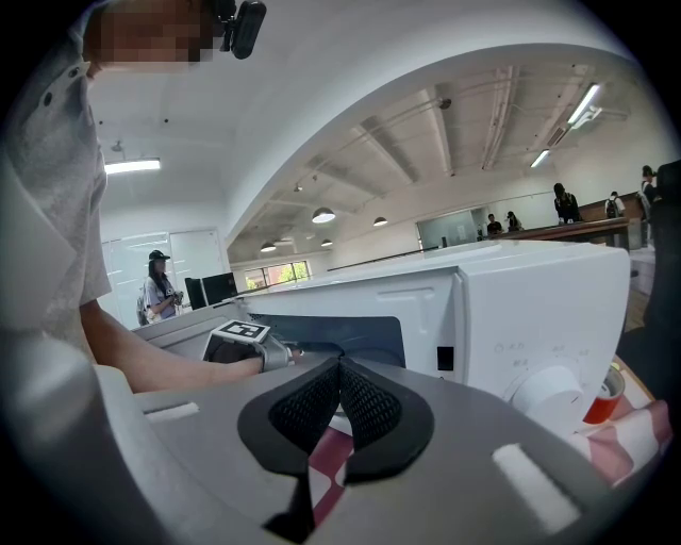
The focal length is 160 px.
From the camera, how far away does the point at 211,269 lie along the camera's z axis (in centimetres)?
251.8

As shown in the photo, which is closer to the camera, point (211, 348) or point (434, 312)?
point (434, 312)

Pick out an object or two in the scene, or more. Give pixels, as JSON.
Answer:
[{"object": "round dial", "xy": [546, 392]}]

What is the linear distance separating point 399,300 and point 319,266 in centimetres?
507.1

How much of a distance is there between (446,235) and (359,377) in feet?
17.240

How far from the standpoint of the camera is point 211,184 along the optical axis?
7.957 ft

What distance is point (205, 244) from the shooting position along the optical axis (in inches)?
96.31

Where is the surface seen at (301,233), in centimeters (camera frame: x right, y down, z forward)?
(-128.3, -127.9, 487.2)

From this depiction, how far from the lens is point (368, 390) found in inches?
2.95

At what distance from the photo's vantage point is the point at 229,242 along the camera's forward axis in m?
2.910

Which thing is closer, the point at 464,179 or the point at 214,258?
the point at 214,258

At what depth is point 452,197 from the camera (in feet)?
12.435

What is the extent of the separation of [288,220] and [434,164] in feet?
14.555

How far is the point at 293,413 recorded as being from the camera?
2.43 inches

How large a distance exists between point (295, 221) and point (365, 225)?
232.9 centimetres

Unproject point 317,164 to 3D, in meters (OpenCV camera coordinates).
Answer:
(-0.492, -2.163, 2.789)

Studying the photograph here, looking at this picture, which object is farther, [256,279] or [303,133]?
[256,279]

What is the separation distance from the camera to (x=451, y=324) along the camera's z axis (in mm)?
89
